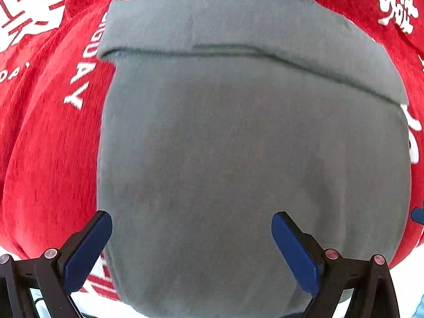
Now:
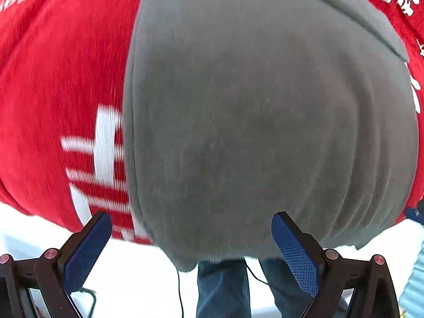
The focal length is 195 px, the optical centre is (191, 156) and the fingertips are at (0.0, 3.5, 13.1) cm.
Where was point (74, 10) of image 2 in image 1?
[52, 119]
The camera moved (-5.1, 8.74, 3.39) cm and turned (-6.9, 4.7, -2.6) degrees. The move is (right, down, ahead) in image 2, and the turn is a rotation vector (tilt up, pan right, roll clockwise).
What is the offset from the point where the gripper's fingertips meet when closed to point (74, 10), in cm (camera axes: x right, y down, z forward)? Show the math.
Match in image 1: (52, 119)
Lens distortion: too large to triangulate
Depth: about 13.8 cm
Right of the camera: about -12.9 cm
Down from the camera: about -16.0 cm
Offset = (right, down, depth) - fingertips = (-12.9, -16.0, 13.8) - (0.0, 3.5, 13.1) = (-12.9, -19.5, 0.7) cm
Between the fingers? no
